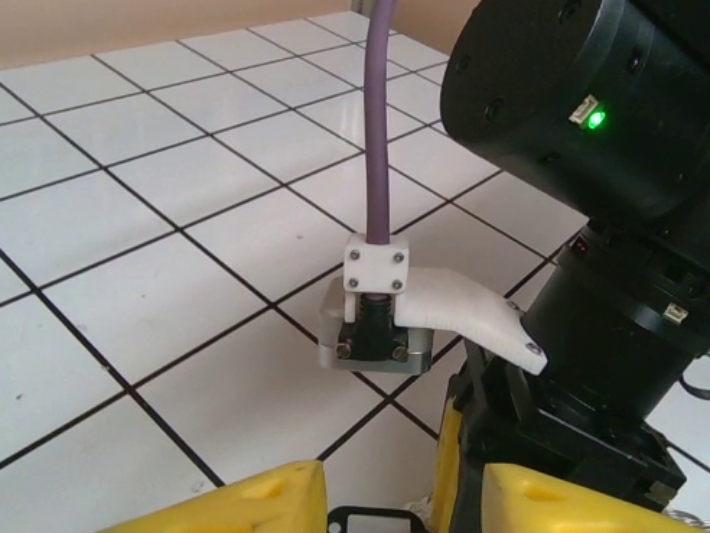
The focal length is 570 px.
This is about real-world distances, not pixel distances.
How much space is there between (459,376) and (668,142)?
137mm

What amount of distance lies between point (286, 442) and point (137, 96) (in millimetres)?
404

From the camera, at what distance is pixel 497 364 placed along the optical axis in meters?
0.20

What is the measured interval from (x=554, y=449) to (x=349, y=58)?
629mm

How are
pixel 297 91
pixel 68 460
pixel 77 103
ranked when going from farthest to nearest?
pixel 297 91, pixel 77 103, pixel 68 460

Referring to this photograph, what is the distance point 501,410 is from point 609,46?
11.7cm

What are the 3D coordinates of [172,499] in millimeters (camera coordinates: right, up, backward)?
(-85, -108, -268)

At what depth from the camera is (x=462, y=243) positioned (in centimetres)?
44.8

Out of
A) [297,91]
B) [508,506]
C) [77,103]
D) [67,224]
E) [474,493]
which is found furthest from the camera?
[297,91]

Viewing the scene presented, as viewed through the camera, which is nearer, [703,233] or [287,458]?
[703,233]

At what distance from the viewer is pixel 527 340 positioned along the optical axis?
194mm

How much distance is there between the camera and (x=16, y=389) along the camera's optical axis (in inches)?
11.94

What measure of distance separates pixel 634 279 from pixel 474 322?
5.2cm

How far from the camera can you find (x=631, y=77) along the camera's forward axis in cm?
12.8

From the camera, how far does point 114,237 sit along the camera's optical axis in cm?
40.2

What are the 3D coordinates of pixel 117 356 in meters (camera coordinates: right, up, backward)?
(-0.132, -0.050, -0.327)

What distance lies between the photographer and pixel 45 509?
258mm

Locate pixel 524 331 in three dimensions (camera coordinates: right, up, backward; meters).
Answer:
(0.061, -0.023, -0.201)

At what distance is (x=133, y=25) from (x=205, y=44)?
0.08m

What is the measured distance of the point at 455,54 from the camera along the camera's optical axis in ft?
0.56

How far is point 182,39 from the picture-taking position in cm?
68.5

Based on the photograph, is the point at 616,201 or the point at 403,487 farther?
the point at 403,487

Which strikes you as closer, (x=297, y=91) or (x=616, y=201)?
(x=616, y=201)
